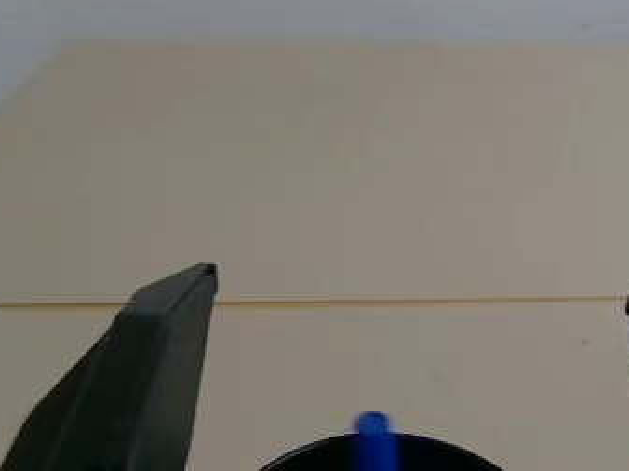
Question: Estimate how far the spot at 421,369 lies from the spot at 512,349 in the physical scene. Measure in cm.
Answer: 5.0 cm

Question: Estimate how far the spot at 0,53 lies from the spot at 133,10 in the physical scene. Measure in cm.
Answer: 14.9 cm

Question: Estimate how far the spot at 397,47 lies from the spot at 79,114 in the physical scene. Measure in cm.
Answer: 32.0 cm

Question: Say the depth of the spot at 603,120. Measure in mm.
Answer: 593 mm

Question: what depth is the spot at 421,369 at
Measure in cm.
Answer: 36.4 cm

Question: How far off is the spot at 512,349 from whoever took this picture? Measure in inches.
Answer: 14.6 in

